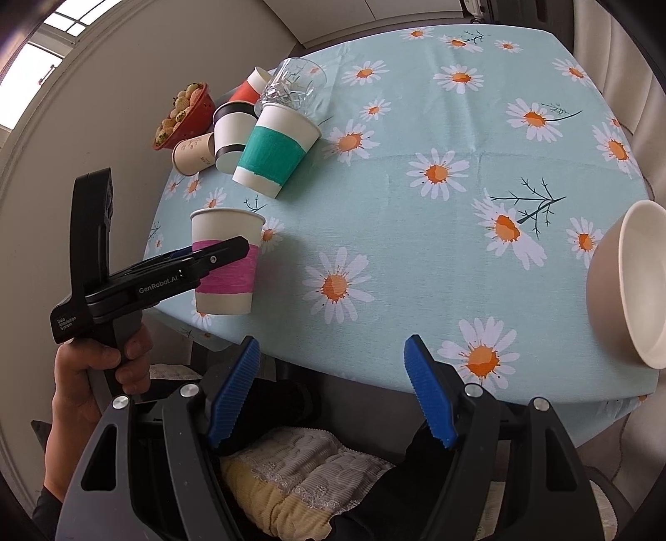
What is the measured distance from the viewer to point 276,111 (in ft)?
0.694

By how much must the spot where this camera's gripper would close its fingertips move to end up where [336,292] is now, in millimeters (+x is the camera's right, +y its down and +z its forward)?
(5, -23, 86)

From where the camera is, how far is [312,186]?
0.254m

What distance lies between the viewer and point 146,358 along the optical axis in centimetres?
16.1

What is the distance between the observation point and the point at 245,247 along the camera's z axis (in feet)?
0.660

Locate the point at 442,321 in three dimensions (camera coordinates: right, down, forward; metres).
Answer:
(0.081, 0.032, 0.170)

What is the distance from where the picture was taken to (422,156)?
0.667 ft

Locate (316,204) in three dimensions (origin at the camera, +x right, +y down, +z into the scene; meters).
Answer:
(-0.013, -0.071, 0.246)

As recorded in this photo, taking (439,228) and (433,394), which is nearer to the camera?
(433,394)

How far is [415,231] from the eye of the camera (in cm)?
19.4

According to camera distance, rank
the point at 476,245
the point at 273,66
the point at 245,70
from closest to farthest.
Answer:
the point at 476,245 → the point at 245,70 → the point at 273,66

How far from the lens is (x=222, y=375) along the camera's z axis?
0.082 m

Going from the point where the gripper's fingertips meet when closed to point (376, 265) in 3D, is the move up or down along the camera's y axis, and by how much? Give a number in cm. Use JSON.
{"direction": "up", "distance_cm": 4.6}

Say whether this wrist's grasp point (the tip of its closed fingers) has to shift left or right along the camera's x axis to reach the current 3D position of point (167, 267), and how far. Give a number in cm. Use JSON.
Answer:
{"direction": "left", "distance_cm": 10.3}

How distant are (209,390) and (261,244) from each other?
0.213m

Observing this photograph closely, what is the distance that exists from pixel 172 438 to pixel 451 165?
247mm

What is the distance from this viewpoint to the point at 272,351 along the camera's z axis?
0.234m

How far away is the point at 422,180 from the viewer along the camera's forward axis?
0.199m

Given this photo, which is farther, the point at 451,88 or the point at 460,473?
the point at 451,88

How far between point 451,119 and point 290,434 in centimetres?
56.4

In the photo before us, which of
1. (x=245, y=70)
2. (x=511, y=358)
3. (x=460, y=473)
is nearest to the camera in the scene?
(x=460, y=473)

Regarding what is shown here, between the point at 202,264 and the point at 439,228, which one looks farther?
the point at 439,228

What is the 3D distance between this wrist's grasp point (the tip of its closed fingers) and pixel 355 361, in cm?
7.4

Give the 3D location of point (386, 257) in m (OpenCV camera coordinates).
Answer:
(0.045, -0.016, 0.201)

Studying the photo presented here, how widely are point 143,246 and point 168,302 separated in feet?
1.564

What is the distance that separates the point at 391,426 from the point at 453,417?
1.864 ft

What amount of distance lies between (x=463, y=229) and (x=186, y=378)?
0.731 meters
